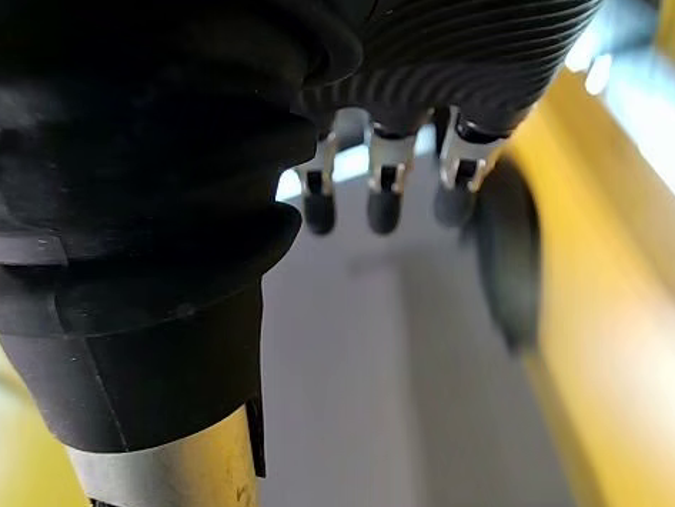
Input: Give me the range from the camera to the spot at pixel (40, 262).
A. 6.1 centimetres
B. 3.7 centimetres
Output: A
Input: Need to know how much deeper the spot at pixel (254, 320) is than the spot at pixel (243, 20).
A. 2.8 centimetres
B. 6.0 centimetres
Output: A
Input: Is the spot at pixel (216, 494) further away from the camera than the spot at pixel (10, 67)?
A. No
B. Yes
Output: B
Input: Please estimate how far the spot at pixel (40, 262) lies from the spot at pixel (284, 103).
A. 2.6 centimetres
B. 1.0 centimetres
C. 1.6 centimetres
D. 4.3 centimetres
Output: D
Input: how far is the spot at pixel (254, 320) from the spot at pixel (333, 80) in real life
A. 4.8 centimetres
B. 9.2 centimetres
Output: A
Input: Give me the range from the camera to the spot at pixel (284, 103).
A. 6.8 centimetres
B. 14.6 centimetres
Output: A
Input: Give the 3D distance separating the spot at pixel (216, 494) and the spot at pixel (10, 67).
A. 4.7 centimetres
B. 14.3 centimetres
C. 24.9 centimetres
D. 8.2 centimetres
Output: D
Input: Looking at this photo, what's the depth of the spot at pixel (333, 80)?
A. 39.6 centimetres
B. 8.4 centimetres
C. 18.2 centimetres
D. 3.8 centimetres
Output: B
